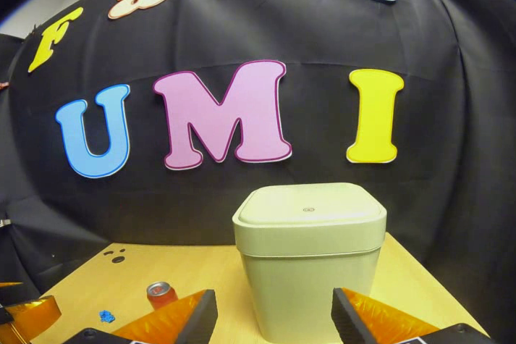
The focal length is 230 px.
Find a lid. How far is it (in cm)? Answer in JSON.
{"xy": [294, 219], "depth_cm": 24.8}
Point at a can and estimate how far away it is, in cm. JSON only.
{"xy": [159, 292], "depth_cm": 36.9}
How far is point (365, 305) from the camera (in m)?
0.110
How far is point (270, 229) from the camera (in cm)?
25.0
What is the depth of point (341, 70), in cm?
49.1
